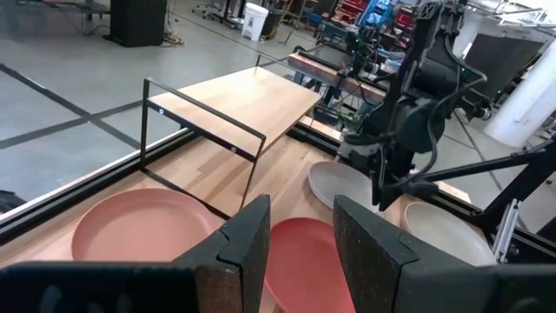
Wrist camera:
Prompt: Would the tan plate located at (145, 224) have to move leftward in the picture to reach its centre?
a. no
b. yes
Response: a.

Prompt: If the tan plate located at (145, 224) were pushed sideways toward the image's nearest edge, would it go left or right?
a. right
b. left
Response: b.

